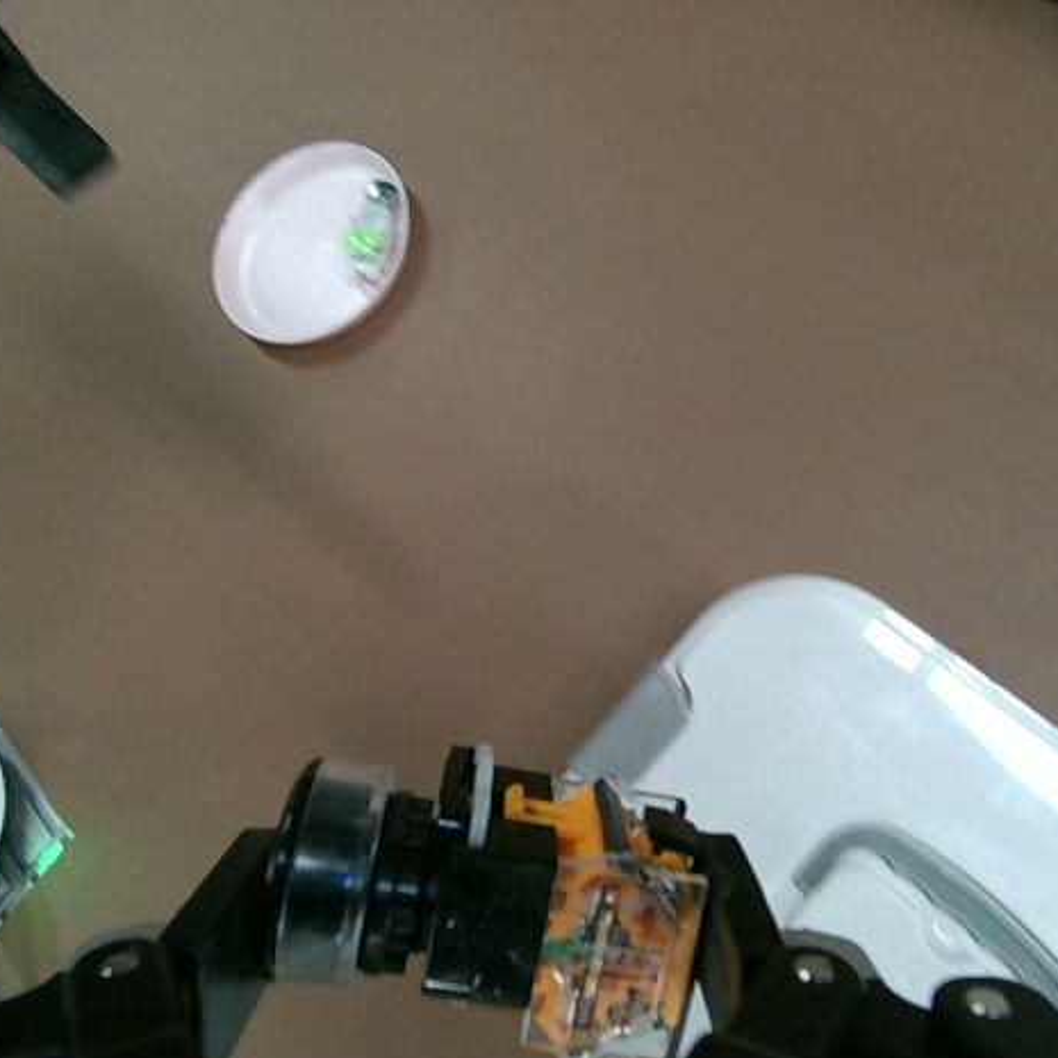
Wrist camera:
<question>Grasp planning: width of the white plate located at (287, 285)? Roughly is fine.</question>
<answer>185 mm</answer>
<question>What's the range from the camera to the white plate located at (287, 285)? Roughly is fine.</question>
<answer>745 mm</answer>
